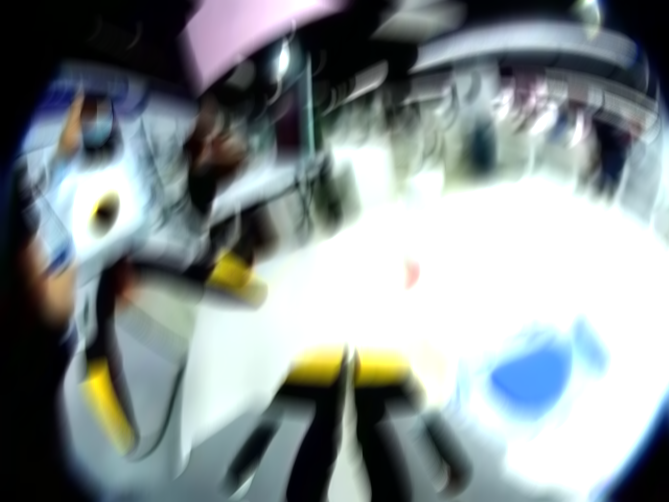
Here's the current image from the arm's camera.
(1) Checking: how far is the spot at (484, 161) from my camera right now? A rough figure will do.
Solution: 244 centimeters.
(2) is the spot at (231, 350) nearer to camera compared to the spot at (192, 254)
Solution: No.
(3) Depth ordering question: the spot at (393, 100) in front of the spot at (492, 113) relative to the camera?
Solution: No.
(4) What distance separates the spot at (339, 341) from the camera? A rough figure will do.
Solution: 26 centimeters.
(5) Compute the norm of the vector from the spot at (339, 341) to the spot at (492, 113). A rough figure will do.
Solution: 357 centimeters.
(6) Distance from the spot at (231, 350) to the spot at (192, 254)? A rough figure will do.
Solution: 18 centimeters.
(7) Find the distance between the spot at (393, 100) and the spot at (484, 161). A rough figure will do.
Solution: 305 centimeters.
